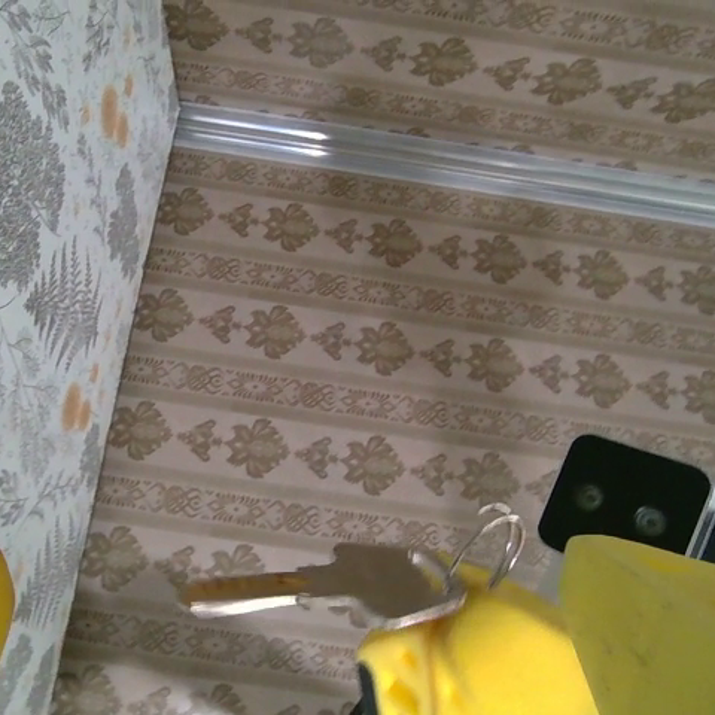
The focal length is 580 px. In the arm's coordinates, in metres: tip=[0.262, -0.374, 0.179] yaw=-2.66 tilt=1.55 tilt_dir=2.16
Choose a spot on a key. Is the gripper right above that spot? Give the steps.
Key: pixel (402, 587)
Going straight down, the gripper lands: left of the picture
Gap right in the picture ≈ -0.023 m, after correcting for the viewing angle (in raw pixels, the point is right of the landing spot)
Gap up in the picture ≈ -0.026 m
Picture right, in the arm's axes = (cos(yaw), sin(yaw)) = (cos(-2.66), sin(-2.66)) = (-0.886, -0.463)
Picture up, in the arm's axes = (-sin(yaw), cos(yaw)) = (0.463, -0.886)
Move = gap right × picture right + gap up × picture up = -0.023 × (-0.886, -0.463) + (-0.026) × (0.463, -0.886) = (0.008, 0.034) m
Target = tip + move = (0.262, -0.374) + (0.008, 0.034) = (0.270, -0.340) m
Length of the move = √(0.008² + 0.034²) = 0.035 m
Lined up (within 0.02 m)? 0.035 ≥ 0.02, so no
